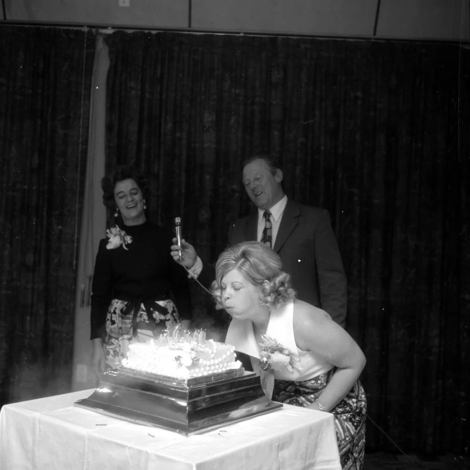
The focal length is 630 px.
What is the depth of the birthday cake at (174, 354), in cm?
175.2
